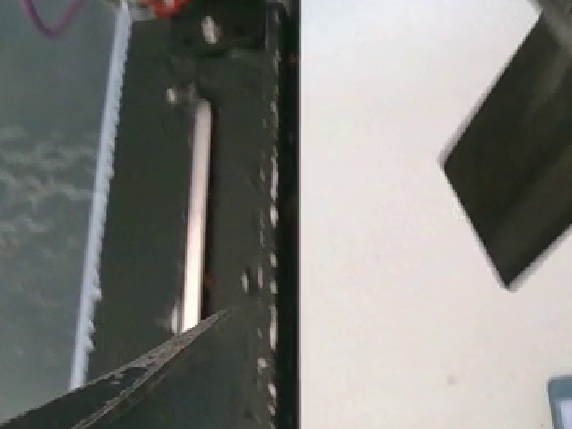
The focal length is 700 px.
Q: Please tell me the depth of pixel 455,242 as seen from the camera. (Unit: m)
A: 0.406
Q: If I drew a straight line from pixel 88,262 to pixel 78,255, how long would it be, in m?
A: 0.009
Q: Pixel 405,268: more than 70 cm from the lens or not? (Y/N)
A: N
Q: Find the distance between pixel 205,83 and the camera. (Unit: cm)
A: 52.2
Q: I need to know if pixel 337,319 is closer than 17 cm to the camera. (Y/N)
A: N
